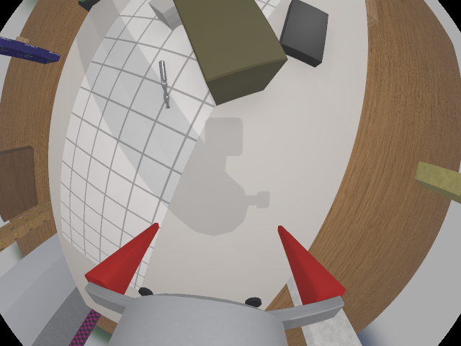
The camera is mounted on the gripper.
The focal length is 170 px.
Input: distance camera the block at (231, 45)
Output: 8.8 centimeters
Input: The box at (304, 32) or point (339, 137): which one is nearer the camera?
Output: the box at (304, 32)
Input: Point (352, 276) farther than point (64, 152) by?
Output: 103.3 centimeters
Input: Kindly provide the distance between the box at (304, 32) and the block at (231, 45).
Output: 13.7 centimeters
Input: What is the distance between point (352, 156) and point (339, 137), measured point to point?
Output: 102.2 centimeters
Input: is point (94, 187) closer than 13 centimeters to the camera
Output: no
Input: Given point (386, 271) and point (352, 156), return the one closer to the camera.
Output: point (352, 156)
